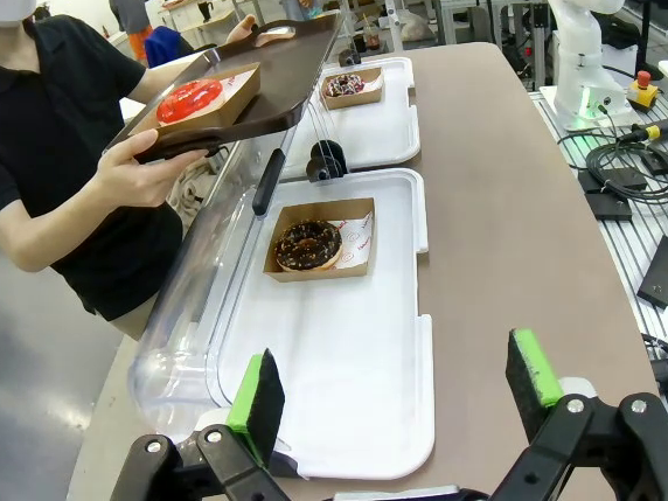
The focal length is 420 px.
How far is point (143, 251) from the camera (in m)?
0.77
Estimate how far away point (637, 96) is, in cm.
90.8
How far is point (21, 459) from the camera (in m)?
1.27
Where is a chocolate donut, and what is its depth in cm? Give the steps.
Pixel: (308, 246)
Endpoints: (276, 245), (341, 245)
Size in the image = 341 - 276 = 65 px
Real size ≈ 9.2 cm
Distance from the camera = focal length × real size / size in the image = 420 × 9.2 / 65 = 59.4 cm
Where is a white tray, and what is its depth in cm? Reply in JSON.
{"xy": [349, 340], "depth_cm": 47.7}
